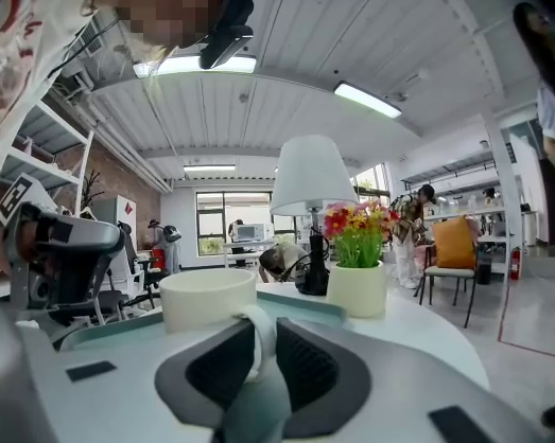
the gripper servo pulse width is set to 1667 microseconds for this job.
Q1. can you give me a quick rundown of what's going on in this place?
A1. it's a bright indoor workspace with a white table up front holding a cup, a tray, a lamp and a pot of flowers. the gripper is at the cup's handle, and behind it there are chairs, shelves and people in the background.

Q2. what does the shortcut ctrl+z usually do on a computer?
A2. undoes the last action

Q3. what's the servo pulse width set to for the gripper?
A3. it's set to 1667 microseconds.

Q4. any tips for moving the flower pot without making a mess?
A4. hold the pot, keep it upright

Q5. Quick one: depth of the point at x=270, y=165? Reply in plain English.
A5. It's about 14.4 feet away.

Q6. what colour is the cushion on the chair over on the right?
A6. the cushion is orange.

